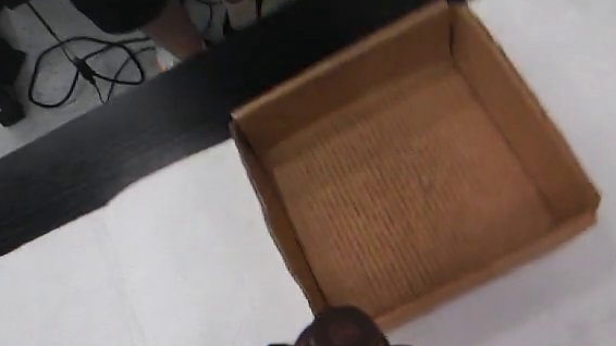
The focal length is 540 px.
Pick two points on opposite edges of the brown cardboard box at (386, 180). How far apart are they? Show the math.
Physical size: about 18.1 cm
Opposite edges: (276, 240), (536, 101)
Apparent size = sqrt((536 - 276)^2 + (240 - 101)^2) = 295 px
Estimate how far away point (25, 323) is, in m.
0.355
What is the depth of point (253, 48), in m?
0.436
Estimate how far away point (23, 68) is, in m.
1.406
